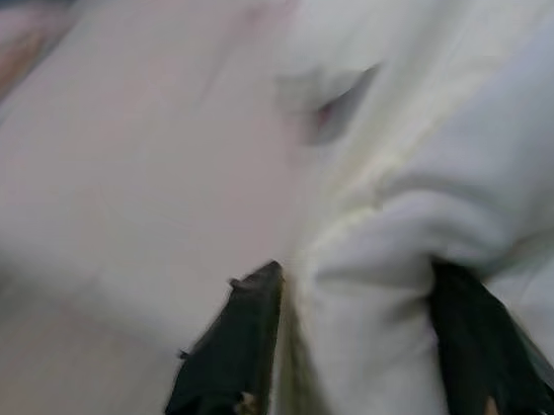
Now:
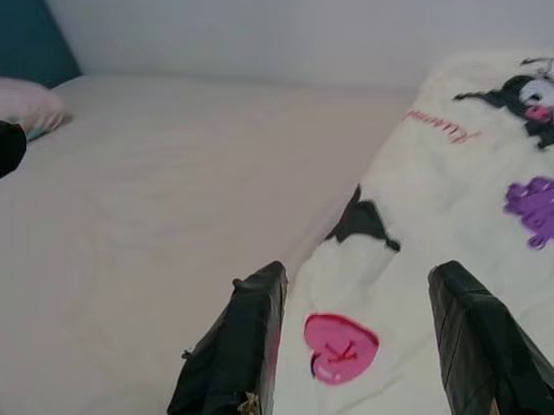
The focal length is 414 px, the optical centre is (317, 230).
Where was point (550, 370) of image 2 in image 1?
on the gripper
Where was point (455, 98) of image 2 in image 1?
out of view
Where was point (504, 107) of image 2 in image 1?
out of view
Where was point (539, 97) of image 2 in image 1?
out of view
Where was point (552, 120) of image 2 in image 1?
out of view
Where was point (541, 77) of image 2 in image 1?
out of view
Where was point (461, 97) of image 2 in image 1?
out of view
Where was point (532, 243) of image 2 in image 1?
out of view
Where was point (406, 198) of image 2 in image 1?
out of view
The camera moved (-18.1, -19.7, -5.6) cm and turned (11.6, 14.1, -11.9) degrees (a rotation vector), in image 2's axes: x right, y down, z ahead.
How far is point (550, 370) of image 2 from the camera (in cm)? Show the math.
In image 1: it moves with the camera, so can't triangulate
Depth by eye ≈ 6.7 cm
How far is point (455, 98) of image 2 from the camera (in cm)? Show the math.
In image 1: out of view, so can't triangulate
Depth by eye ≈ 72.6 cm
